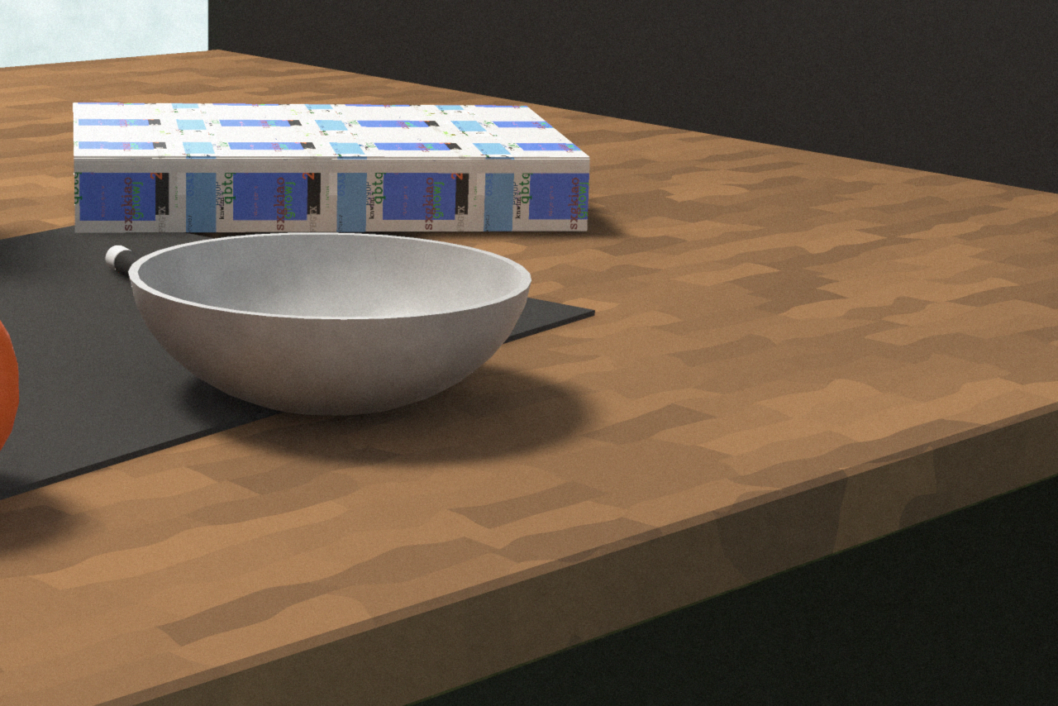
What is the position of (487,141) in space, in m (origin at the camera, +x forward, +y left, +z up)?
(1.106, 0.019, 0.098)

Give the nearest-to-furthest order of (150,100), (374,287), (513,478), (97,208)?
(513,478) → (374,287) → (97,208) → (150,100)

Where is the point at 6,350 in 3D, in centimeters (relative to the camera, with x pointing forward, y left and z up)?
(65.9, 14.5, 0.1)

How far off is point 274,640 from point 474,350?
0.634ft

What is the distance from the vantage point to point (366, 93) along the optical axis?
1502 mm

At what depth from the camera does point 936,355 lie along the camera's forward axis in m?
0.886

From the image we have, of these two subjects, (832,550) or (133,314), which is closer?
(832,550)

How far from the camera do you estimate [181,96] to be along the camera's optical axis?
1.461m

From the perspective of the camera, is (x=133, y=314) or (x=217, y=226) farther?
(x=217, y=226)

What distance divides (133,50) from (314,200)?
2095mm

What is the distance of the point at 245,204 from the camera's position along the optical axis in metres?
1.049

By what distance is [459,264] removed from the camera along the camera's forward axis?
0.834 m

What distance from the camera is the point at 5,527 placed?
65.7 centimetres

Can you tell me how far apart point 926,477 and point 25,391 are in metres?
0.297

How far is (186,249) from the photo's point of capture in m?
0.821

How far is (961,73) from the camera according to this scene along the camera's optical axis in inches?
49.61

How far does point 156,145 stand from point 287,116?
11.1 cm
